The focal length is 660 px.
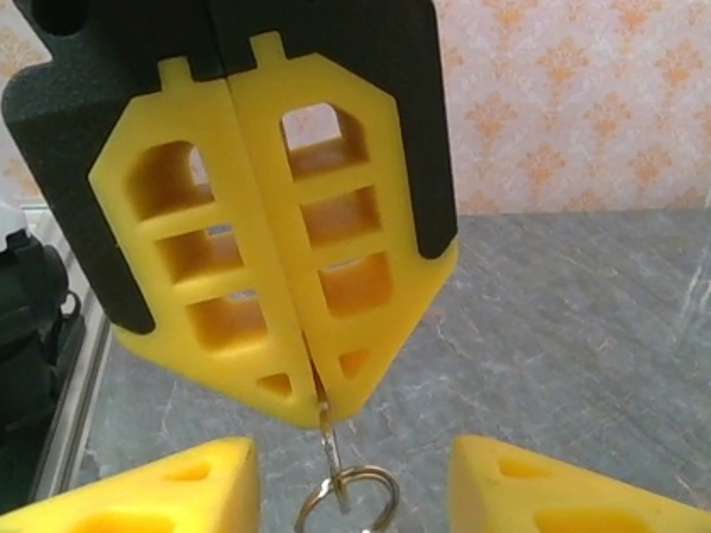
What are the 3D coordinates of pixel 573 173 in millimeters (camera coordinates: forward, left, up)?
(793, -263, 113)

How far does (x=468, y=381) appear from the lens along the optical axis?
0.510 meters

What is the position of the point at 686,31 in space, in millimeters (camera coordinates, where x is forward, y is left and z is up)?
(714, -368, 261)

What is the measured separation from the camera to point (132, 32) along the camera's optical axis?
0.245ft

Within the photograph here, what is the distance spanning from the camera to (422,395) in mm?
497

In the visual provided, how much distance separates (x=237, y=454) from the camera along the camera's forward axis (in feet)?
0.291

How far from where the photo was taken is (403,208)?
90mm

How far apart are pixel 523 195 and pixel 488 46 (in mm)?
194

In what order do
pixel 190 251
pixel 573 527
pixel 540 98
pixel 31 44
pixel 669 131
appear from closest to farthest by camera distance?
1. pixel 573 527
2. pixel 190 251
3. pixel 31 44
4. pixel 540 98
5. pixel 669 131

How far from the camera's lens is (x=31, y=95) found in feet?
0.247

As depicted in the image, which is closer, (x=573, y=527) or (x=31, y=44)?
(x=573, y=527)

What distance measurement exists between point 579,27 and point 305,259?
27.50 inches

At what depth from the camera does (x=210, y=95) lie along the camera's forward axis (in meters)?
0.078

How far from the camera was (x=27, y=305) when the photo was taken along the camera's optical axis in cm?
38.7

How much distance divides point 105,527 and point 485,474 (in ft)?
0.144

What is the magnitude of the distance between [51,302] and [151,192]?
13.74 inches

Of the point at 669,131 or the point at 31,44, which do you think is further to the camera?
the point at 669,131

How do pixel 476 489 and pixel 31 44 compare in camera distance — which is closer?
pixel 476 489

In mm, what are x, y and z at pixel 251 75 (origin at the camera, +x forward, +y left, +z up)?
(77, 12, 23)

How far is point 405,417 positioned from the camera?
477 millimetres

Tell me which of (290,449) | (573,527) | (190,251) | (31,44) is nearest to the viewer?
(573,527)
